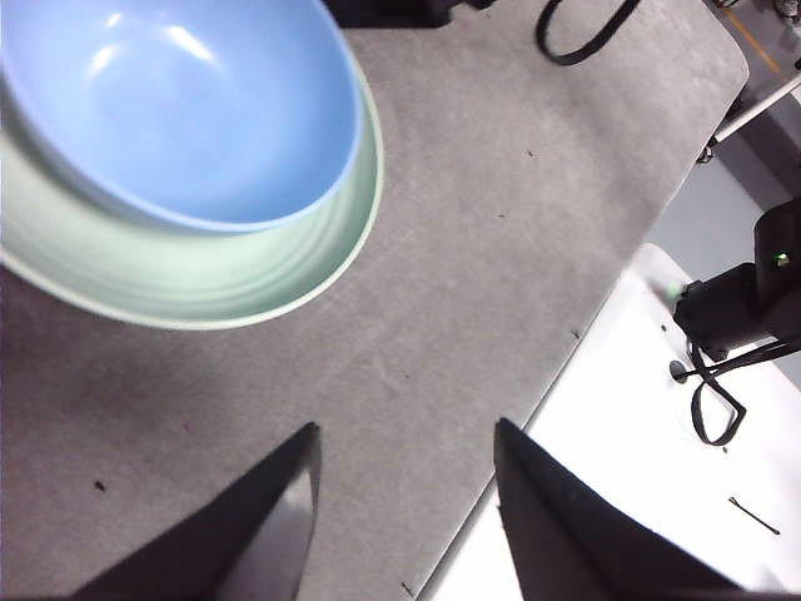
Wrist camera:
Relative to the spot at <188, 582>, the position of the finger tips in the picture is higher.
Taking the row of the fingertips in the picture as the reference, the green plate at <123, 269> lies above it.
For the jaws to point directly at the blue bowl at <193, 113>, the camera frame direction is up.
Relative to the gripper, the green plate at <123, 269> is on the left.
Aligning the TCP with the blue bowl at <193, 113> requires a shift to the left.
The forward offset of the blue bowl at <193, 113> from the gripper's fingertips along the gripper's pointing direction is 20.3 centimetres.
